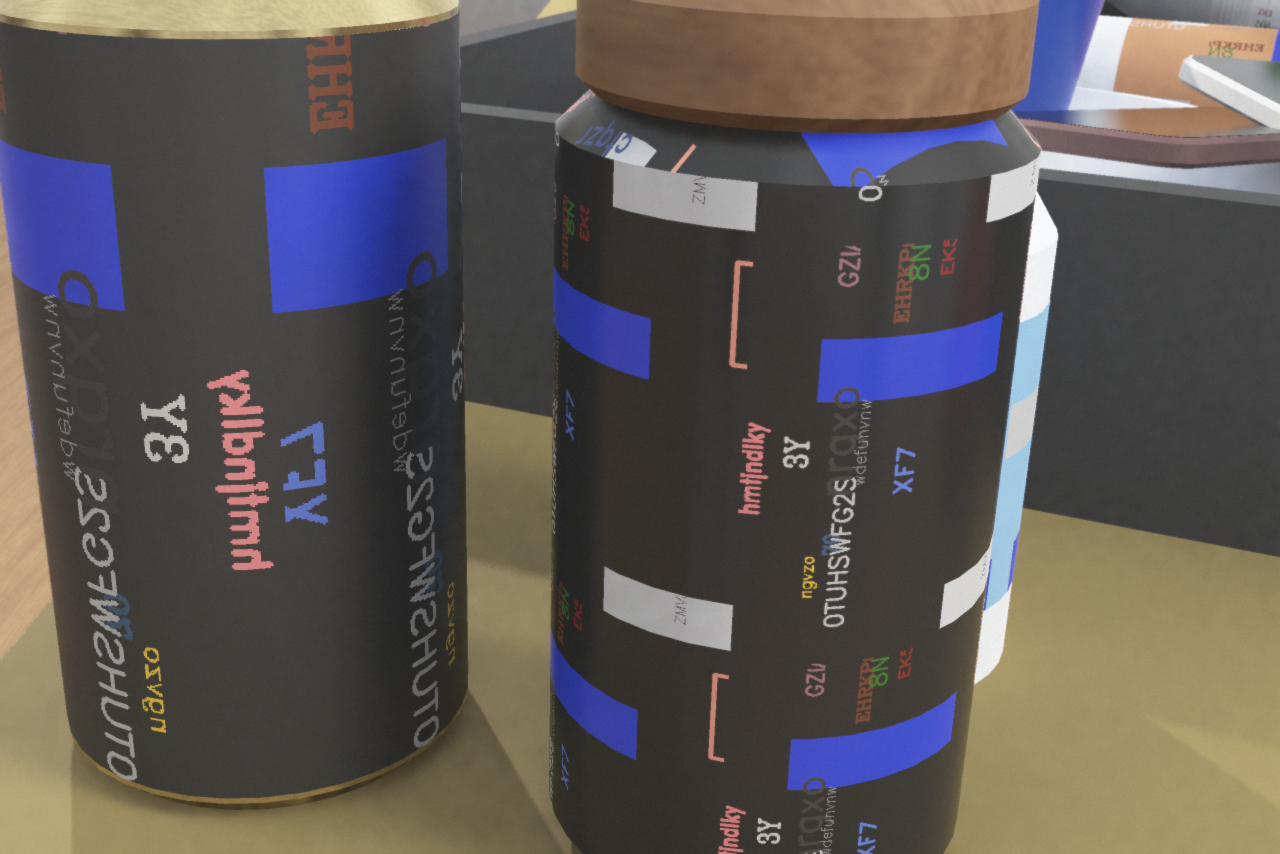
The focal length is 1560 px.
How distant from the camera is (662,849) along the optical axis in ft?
0.69

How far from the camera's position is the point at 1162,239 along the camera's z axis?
1.053 feet

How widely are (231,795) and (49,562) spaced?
0.04 m

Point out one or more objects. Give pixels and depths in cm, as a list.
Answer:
- jar [780,415]: 18.4 cm

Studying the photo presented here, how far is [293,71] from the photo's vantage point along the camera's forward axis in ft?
0.65

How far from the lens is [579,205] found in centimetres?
19.1

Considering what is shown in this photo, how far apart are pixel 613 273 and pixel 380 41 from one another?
47mm

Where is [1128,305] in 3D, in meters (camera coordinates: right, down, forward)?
(0.103, -0.026, 0.328)

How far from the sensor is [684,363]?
18.5cm

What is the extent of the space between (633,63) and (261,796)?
125 millimetres

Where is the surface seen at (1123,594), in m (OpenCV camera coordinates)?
(0.098, 0.034, 0.315)

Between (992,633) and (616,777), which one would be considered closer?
(616,777)

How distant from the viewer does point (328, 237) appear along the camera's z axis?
0.21 m

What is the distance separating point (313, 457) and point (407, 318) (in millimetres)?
24

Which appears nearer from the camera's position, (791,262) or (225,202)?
(791,262)

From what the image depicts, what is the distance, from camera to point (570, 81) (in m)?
0.55

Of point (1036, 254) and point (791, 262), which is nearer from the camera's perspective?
point (791, 262)

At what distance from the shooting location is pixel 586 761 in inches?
8.52
